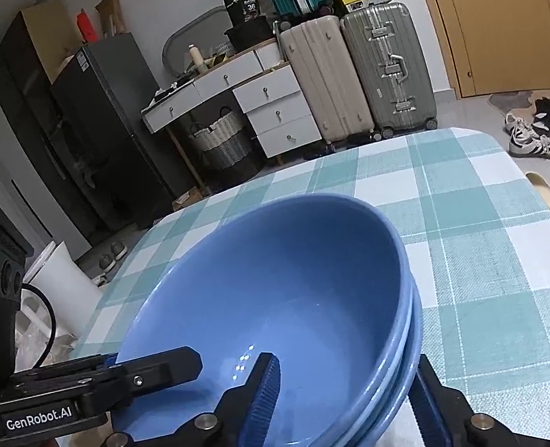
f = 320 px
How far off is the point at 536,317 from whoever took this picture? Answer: It's about 0.179 m away.
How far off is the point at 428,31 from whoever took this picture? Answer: It's about 2.083 m away.
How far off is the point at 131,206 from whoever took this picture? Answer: It's about 2.908 m away.
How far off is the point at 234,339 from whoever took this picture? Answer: It's about 0.181 m away.
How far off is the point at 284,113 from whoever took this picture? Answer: It's about 2.261 m away.
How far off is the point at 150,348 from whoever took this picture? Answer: It's about 0.162 m away.
